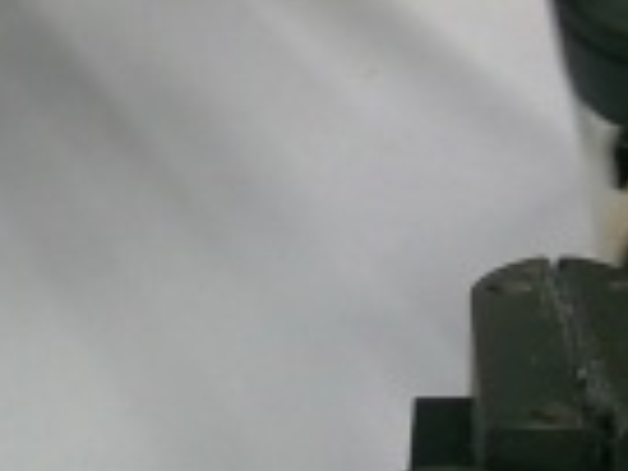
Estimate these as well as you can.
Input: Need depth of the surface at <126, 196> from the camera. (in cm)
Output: 24.6 centimeters
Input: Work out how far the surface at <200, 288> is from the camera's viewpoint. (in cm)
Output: 22.4 centimeters
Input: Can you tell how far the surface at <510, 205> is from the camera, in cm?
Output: 20.9 centimeters
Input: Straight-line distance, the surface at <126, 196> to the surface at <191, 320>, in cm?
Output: 4.2 centimeters
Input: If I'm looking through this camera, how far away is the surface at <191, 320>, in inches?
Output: 8.7 inches
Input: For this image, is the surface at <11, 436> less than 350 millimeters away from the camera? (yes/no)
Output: yes
